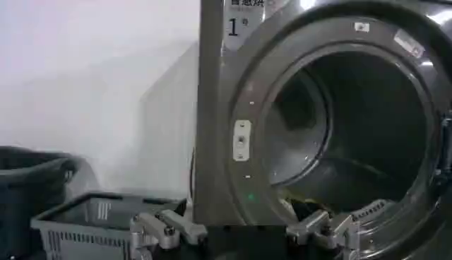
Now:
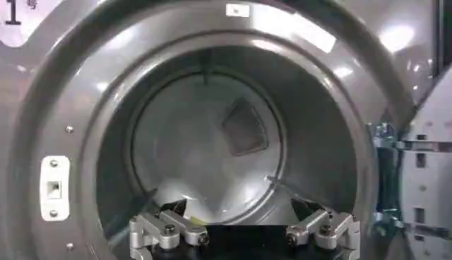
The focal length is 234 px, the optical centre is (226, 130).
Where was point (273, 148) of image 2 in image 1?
[320, 126]
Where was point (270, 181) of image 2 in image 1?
[315, 152]
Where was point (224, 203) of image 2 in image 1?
[275, 168]
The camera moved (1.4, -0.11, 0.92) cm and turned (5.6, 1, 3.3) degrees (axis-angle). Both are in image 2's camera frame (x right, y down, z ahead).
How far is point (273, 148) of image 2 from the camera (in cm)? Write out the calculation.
Same point in image 1: (320, 126)
Lens distortion: small
Without the rotation = (320, 126) rotated by (-5.6, -1, -3.3) degrees = (316, 144)
Shift in x = 316 - 273 = 43 px
Pixels from centre = 316 - 226 = 90 px
Depth = (focal length · move right - pixels from centre · move ahead) / shift = (234 · 1.4 - 90 · 0.92) / 43 = (327.6 - 82.8) / 43 = 244.8 / 43 = 5.7 cm
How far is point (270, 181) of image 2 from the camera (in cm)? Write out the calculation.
Same point in image 1: (315, 152)
Lens distortion: small
Without the rotation = (315, 152) rotated by (-5.6, -1, -3.3) degrees = (313, 170)
Shift in x = 313 - 270 = 43 px
Pixels from centre = 313 - 226 = 87 px
Depth = (focal length · move right - pixels from centre · move ahead) / shift = (234 · 1.4 - 87 · 0.92) / 43 = (327.6 - 80.04) / 43 = 247.56 / 43 = 5.8 cm
